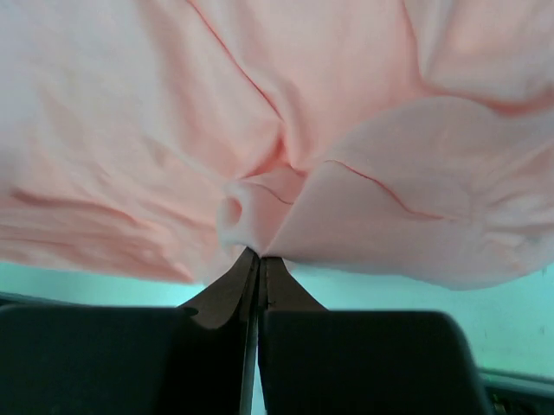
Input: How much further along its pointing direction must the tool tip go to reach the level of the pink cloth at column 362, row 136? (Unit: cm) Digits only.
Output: 9.4
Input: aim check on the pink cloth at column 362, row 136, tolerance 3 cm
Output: no
